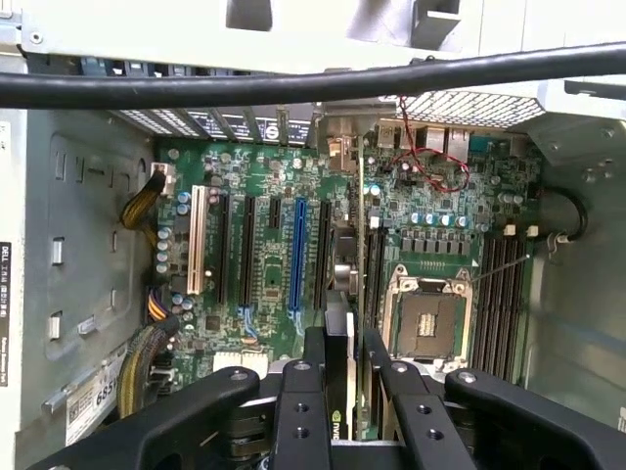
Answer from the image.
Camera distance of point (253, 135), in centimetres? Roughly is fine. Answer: 29 centimeters
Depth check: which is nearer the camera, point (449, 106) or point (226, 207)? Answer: point (449, 106)
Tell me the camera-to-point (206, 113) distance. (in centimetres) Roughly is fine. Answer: 23 centimeters
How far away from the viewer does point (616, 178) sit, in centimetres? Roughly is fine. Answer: 26 centimeters
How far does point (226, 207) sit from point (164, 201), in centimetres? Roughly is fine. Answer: 5 centimeters
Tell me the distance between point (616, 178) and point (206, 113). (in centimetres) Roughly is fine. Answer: 27 centimeters
